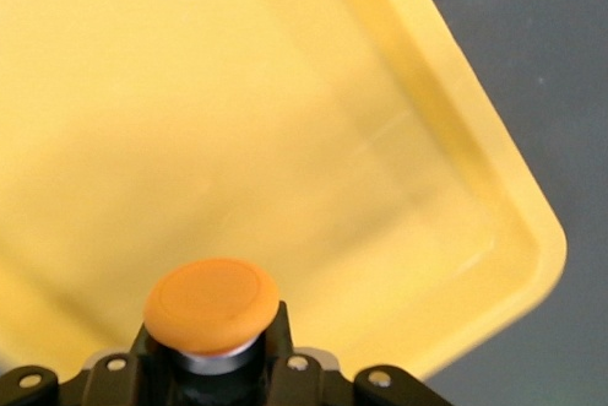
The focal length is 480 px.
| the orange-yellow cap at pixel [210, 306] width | 37 millimetres |
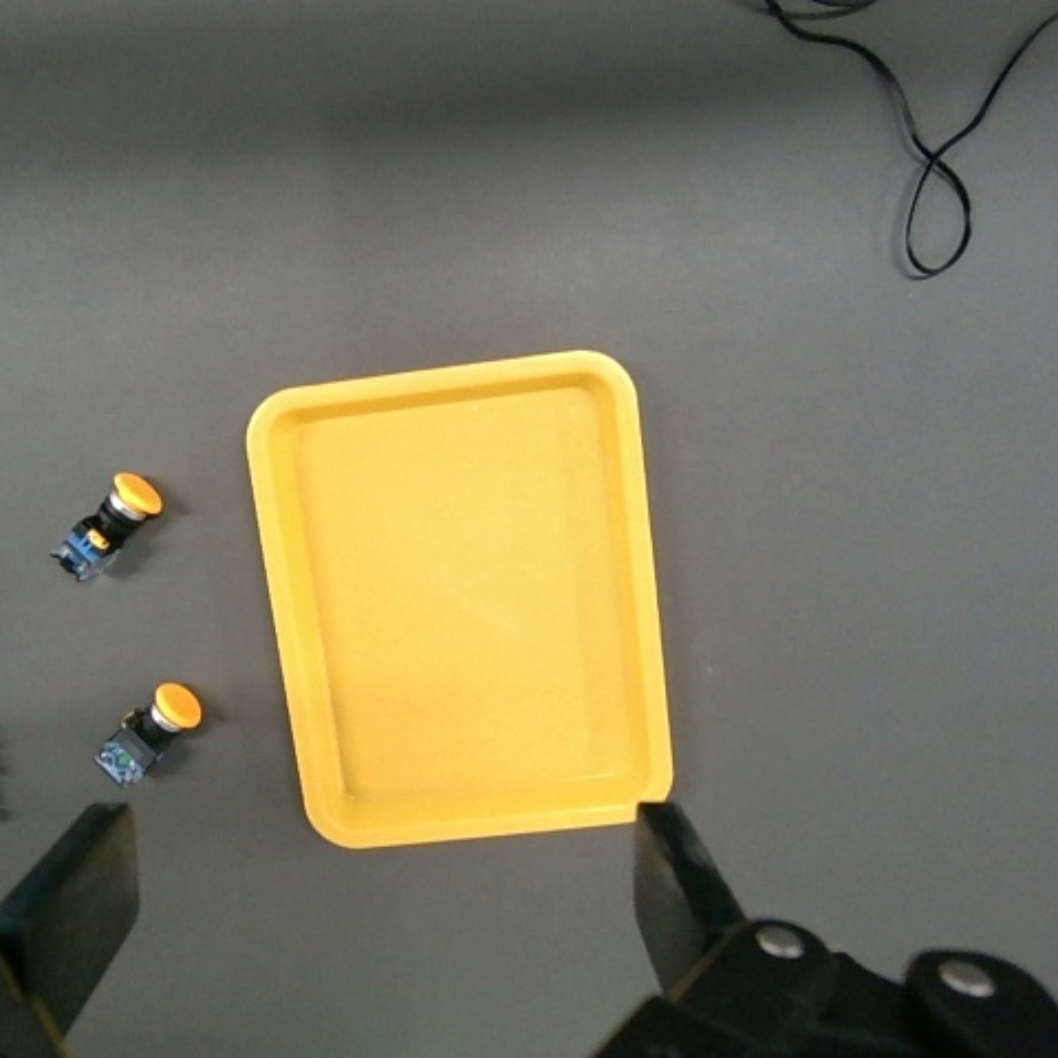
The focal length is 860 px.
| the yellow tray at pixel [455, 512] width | 265 millimetres |
